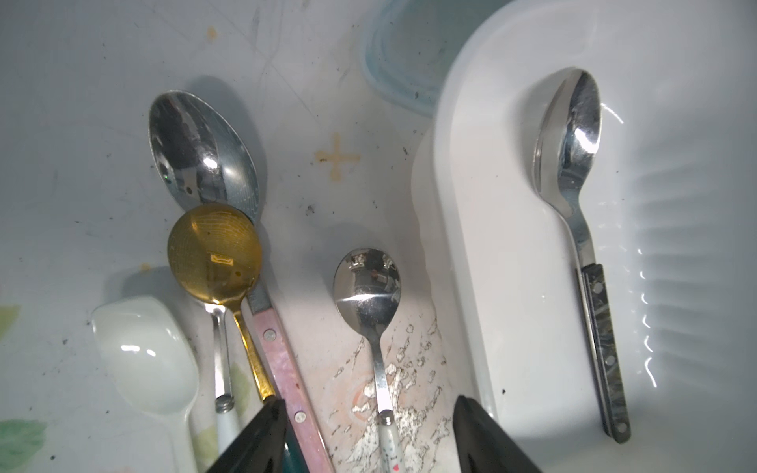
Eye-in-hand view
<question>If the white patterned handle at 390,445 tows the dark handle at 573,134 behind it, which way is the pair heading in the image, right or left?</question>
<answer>Left.</answer>
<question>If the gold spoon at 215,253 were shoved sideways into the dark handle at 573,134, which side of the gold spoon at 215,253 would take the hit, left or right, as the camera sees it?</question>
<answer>Right.</answer>
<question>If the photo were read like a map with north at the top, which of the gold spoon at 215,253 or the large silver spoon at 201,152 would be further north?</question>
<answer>The large silver spoon.</answer>
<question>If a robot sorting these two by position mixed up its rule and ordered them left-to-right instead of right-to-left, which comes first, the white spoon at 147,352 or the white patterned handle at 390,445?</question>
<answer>The white spoon.</answer>
